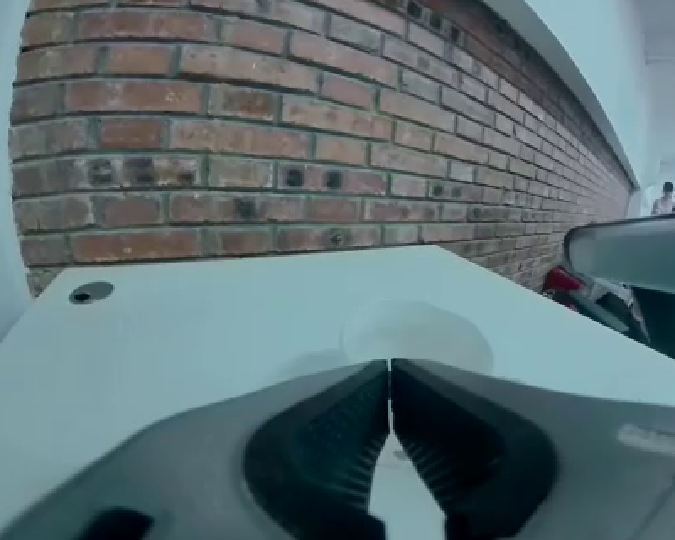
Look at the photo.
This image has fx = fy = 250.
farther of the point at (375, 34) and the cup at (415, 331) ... The point at (375, 34)
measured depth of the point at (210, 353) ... 0.251m
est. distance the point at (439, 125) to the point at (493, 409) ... 0.633m
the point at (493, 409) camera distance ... 0.061m
